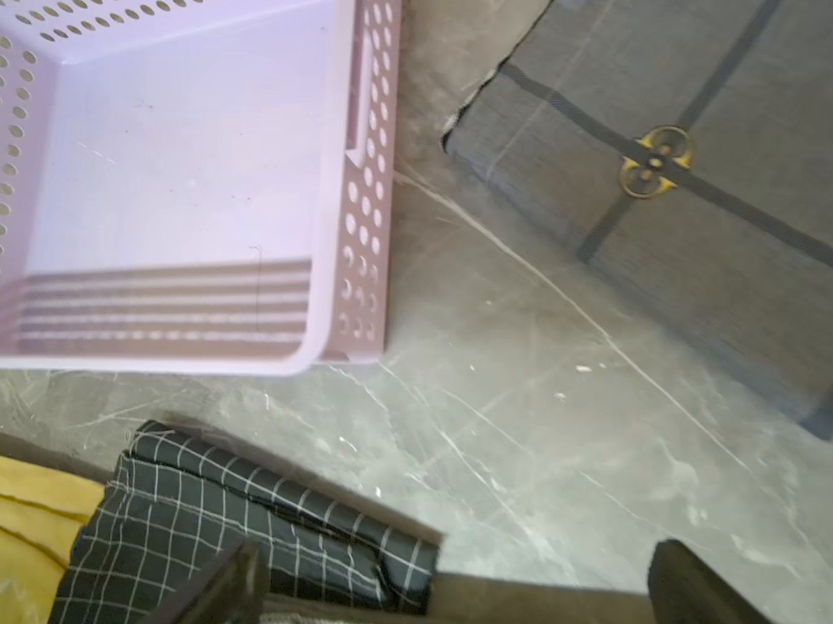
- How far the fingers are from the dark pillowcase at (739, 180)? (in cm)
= 21.5
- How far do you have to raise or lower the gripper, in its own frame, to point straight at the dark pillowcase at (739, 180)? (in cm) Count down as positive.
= -5.7
